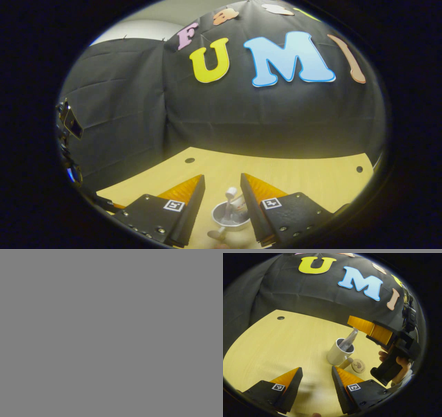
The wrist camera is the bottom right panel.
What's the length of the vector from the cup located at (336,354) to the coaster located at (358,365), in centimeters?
About 16.3 cm
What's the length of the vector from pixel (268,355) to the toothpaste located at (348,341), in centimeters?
About 32.0 cm
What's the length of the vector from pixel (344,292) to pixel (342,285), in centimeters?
About 7.0 cm
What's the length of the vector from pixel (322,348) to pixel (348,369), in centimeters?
About 16.8 cm
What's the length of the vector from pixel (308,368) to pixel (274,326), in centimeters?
About 34.6 cm
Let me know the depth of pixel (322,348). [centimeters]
About 34.2 cm
